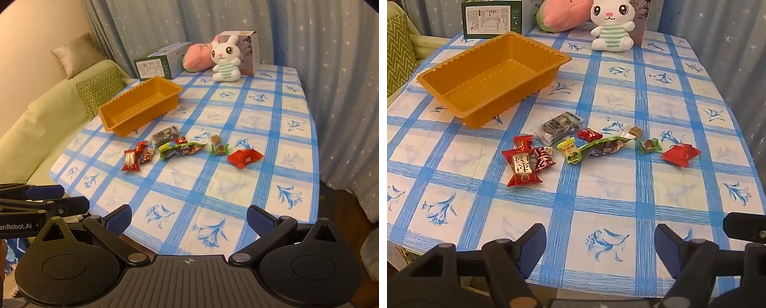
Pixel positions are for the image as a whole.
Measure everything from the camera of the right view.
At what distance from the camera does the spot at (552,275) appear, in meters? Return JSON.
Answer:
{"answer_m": 0.297}
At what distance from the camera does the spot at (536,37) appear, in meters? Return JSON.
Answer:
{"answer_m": 0.751}
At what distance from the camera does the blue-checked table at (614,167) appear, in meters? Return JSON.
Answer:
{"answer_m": 0.420}
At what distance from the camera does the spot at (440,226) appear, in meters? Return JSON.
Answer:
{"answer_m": 0.328}
